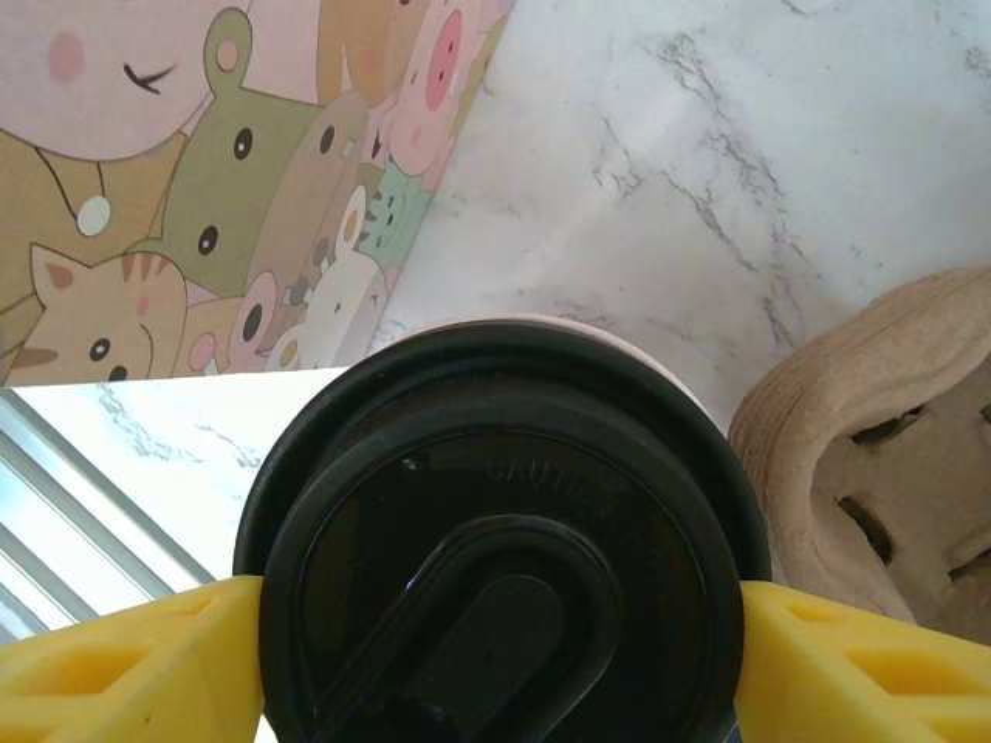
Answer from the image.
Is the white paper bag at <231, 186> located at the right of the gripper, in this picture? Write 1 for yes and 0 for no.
0

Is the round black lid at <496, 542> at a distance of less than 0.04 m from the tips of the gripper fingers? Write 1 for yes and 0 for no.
1

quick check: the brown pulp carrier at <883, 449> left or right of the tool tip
Right

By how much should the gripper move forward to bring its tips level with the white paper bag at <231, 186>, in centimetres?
4.2 cm

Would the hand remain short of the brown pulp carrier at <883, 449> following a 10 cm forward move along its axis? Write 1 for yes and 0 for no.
0

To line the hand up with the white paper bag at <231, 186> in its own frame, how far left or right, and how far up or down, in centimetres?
4.7 cm to the left, 5.6 cm up

